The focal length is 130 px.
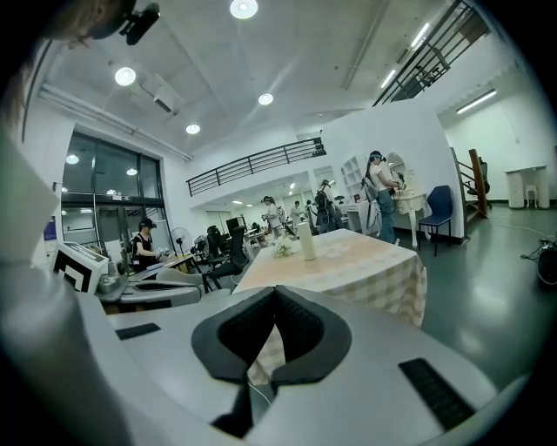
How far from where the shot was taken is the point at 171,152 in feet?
14.444

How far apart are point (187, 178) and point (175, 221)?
92.45 inches

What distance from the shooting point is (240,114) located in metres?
4.339

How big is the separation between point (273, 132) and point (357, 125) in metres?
3.639

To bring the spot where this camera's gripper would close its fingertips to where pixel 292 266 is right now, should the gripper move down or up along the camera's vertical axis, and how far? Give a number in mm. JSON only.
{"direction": "down", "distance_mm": 155}

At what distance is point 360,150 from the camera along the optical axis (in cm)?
262.3

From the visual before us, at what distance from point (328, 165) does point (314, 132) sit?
2.936 metres

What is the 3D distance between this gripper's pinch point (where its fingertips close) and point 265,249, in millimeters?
946

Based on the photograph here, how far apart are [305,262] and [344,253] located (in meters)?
0.190

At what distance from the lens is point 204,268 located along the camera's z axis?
2.850m

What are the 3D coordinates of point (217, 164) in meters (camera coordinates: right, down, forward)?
(-2.577, -2.527, 5.234)

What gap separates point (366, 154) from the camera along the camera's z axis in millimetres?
2482

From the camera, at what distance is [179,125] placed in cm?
366.9

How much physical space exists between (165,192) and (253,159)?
3.706 meters

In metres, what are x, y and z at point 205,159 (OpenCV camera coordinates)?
(-3.209, -2.838, 5.299)

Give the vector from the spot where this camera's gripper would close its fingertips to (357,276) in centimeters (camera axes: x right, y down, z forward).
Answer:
(26.4, 12.0, 25.3)

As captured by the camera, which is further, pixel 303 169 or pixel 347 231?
pixel 303 169

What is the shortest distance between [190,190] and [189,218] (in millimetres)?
1325

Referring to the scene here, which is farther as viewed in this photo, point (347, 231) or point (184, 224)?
point (184, 224)

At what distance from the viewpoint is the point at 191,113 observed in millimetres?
3482

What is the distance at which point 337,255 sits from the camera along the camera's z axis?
56.0cm

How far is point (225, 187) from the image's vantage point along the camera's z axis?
16.982 feet

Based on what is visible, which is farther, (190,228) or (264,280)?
(190,228)

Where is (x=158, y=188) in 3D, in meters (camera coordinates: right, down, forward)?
(-4.593, -1.302, 4.078)

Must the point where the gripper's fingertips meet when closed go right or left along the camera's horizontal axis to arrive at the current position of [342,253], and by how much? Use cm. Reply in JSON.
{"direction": "right", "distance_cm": 31.4}

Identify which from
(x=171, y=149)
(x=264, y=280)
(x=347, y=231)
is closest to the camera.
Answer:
(x=264, y=280)

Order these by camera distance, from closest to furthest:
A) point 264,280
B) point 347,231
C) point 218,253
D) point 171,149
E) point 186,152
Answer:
point 264,280 < point 347,231 < point 218,253 < point 171,149 < point 186,152
